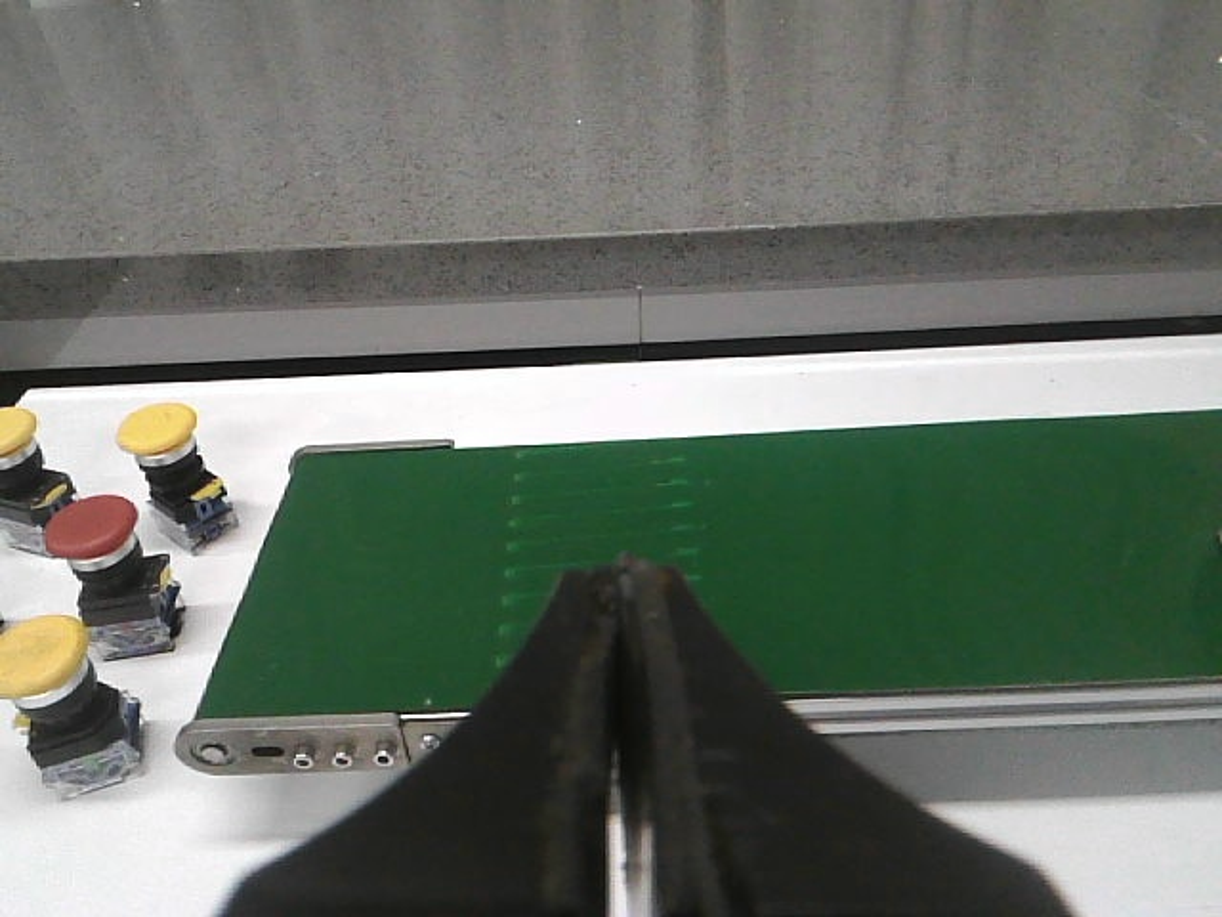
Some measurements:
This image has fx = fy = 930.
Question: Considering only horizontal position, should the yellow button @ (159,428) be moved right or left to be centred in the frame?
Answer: right

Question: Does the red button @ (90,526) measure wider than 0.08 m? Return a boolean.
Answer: false

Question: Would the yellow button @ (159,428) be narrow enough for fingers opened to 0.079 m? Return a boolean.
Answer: true

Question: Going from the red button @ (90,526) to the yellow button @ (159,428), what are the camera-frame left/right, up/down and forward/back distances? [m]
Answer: right: 0.002 m; up: 0.042 m; forward: 0.057 m

